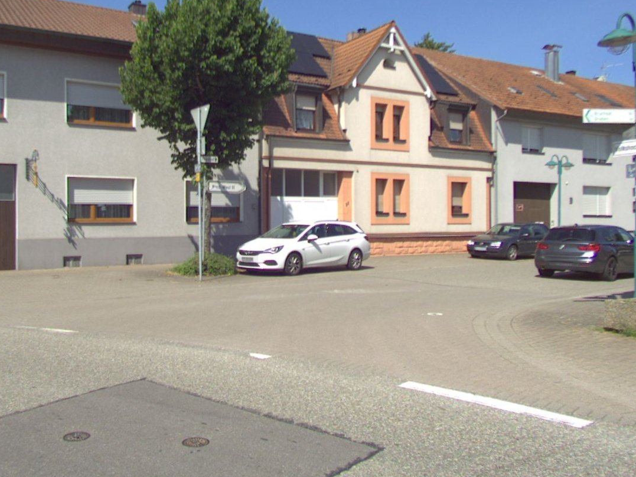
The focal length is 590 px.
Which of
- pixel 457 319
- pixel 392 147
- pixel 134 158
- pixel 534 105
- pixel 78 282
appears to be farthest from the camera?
pixel 534 105

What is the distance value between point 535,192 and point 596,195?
185 inches

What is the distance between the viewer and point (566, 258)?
625 inches

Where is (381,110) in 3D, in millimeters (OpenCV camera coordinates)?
(2560, -5208, 25228)

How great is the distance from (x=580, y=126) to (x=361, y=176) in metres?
14.9

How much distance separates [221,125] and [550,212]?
21.3m

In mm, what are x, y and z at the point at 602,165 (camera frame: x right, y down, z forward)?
(14858, -3850, 34074)

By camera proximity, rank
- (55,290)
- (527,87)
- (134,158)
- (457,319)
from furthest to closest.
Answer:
(527,87) > (134,158) > (55,290) > (457,319)

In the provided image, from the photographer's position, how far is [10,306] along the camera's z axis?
383 inches

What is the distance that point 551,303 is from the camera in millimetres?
10935

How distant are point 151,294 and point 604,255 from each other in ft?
36.9

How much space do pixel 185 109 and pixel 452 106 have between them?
1519 cm

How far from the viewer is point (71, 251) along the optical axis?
17.4 m

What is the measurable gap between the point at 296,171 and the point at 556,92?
1889cm

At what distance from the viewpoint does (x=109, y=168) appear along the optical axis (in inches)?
712

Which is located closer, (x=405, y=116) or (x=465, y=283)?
(x=465, y=283)

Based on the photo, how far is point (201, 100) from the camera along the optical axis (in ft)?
51.7

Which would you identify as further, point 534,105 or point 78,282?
point 534,105

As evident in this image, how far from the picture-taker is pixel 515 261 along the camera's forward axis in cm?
2238

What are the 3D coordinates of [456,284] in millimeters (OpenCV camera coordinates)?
(3174, 1055, 14599)

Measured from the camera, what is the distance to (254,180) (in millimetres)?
21424

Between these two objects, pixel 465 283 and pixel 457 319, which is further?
pixel 465 283

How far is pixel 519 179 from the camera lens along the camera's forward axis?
98.8 feet
